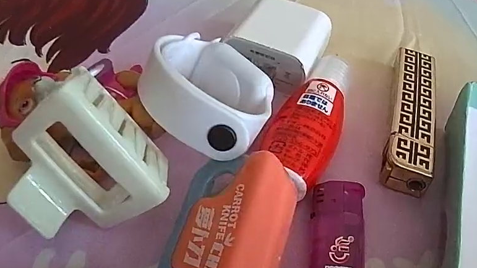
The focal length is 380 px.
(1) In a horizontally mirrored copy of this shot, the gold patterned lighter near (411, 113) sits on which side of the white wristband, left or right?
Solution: left
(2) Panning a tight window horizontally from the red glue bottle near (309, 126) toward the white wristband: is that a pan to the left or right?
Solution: left
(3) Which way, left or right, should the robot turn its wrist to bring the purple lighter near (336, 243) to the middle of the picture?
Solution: right
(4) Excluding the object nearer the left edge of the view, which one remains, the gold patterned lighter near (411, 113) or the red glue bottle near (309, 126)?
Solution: the gold patterned lighter
